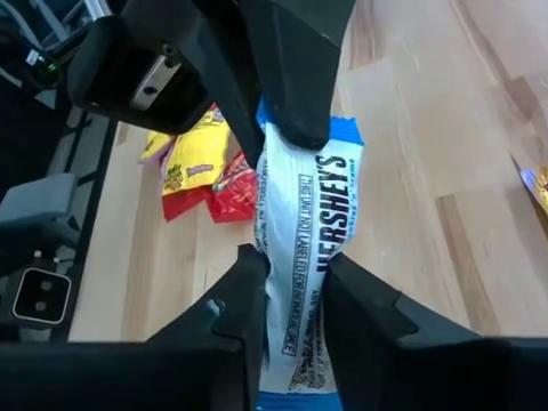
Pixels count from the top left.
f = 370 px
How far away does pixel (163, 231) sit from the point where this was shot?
12.8 in from the camera.
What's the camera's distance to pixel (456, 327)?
Looks like 2.5 in.
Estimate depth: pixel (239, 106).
I'd estimate 4.0 in.
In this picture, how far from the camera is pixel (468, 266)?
Its depth is about 7.6 in.
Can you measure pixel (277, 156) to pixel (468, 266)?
Estimated: 5.8 in.
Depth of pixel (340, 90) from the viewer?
Close to 11.5 in.
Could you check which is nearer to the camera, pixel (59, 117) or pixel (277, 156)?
Pixel (277, 156) is closest.
